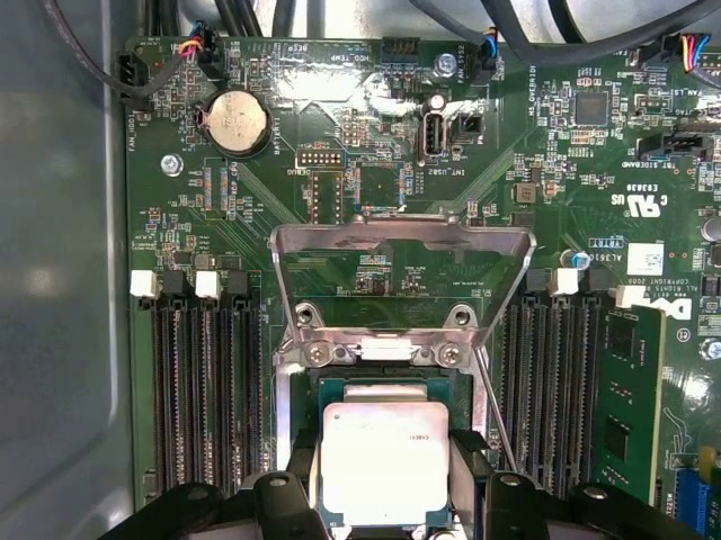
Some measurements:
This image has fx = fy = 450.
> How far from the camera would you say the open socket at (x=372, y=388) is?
From the lens, the open socket at (x=372, y=388) is about 15.4 cm away.
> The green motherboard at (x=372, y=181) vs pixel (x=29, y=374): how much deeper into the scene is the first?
With pixel (x=29, y=374) set to zero depth, the green motherboard at (x=372, y=181) sits at 4.3 cm.
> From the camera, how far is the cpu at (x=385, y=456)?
The range from the camera to the cpu at (x=385, y=456) is 14.8 cm.
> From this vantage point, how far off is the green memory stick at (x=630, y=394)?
The green memory stick at (x=630, y=394) is at a depth of 14.1 cm.
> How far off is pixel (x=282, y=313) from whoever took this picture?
Seen from the camera, pixel (x=282, y=313) lies at a depth of 15.9 cm.
